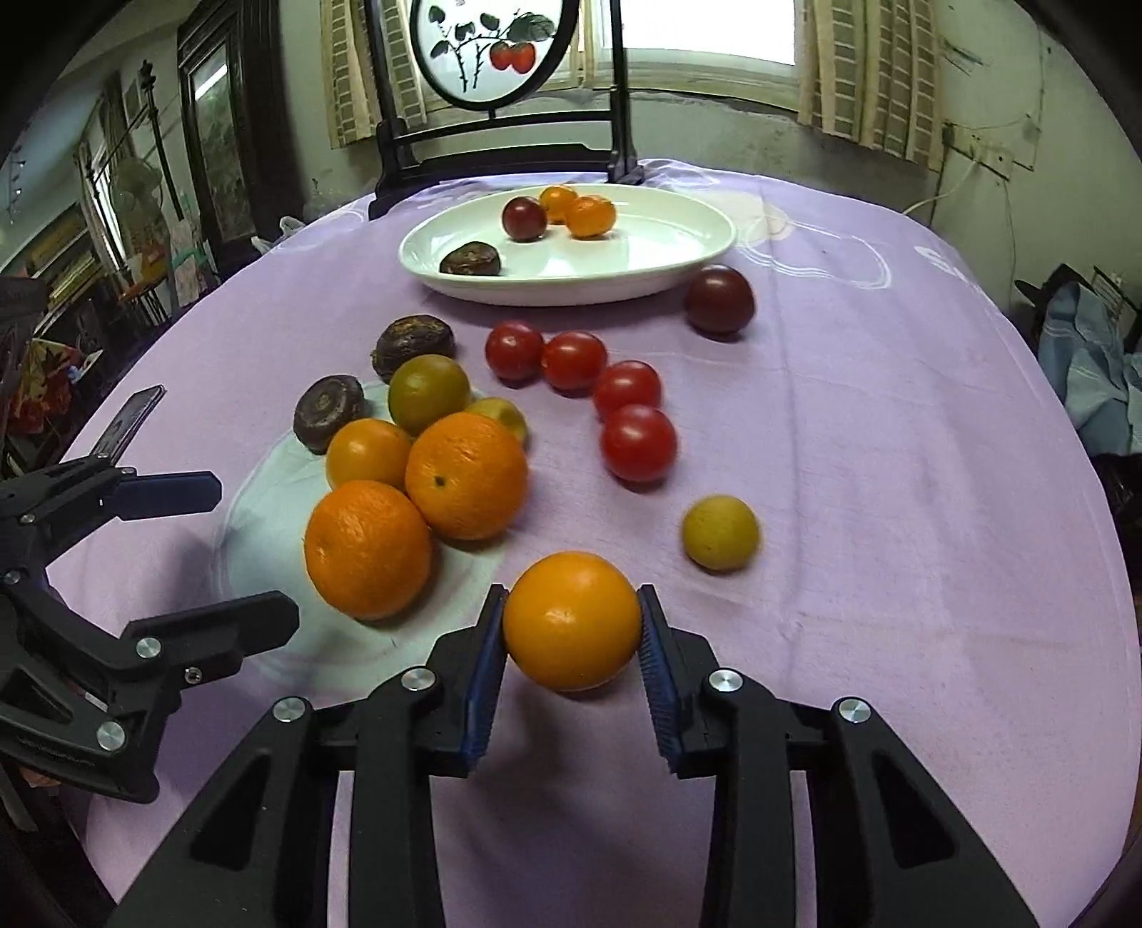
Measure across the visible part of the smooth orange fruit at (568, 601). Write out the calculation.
Actual size ≈ 3.5 cm
Endpoints: (560, 552), (583, 689)
Size in the image = √((583 - 560)² + (689 - 552)²) = 139 px
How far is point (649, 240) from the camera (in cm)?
31.2
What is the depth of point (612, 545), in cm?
15.5
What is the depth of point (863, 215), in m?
0.375
